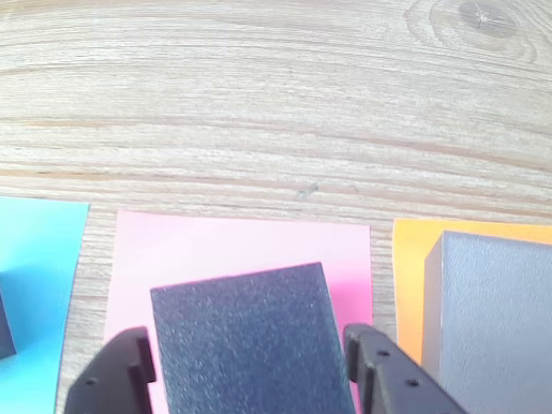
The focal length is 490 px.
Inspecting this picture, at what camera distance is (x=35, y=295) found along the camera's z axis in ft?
0.759

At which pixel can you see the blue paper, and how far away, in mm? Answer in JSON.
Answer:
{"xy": [31, 250], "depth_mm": 244}

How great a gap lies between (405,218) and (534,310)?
8.8 centimetres

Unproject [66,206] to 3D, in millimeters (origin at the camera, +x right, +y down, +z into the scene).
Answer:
(-119, 0, 259)

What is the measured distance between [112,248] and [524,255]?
0.209m

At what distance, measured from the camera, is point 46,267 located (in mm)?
239

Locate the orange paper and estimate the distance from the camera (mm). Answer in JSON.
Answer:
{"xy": [411, 270], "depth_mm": 241}

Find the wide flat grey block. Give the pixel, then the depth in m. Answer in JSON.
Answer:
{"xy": [517, 329], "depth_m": 0.192}

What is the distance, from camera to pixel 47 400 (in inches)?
8.05

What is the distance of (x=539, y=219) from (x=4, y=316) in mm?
308

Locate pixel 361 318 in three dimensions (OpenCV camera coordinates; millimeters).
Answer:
(41, 54, 230)

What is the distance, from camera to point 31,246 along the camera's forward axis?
0.804 feet

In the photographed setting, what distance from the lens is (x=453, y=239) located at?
0.215 meters

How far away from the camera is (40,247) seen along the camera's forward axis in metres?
0.245

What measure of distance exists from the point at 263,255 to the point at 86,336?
100 mm

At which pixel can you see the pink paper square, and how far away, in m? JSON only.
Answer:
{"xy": [239, 250], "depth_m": 0.247}

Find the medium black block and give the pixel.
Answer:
(250,372)

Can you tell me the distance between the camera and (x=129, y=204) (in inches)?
10.23

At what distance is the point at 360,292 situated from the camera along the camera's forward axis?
0.778 feet
